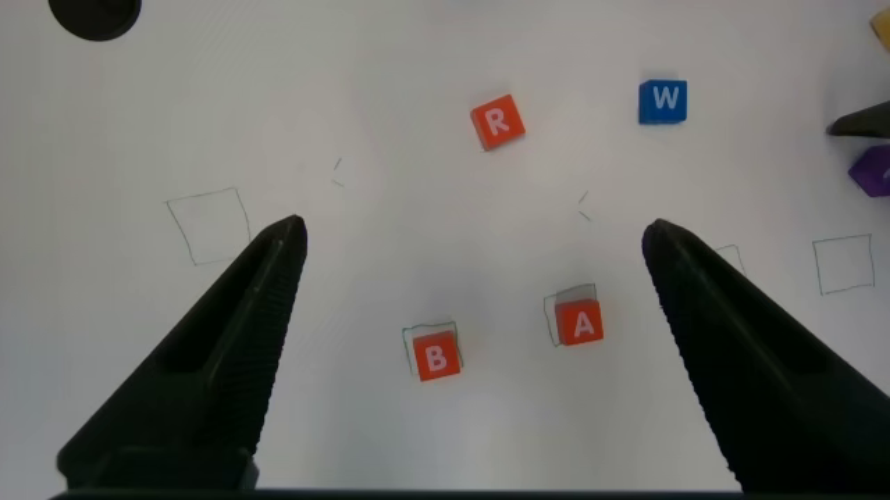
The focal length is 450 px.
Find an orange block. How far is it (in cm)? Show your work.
Pixel: (498, 127)
Edge pixels: (477, 131), (517, 114)
Span in pixels = sqrt((517 - 477)^2 + (131 - 114)^2) = 43 px
True span ≈ 3.0 cm
Depth = focal length * true span / span in pixels = 450 * 3.0 / 43 = 31.4 cm
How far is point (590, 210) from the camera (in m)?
0.343
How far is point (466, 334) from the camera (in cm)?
33.9
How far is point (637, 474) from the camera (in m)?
0.356
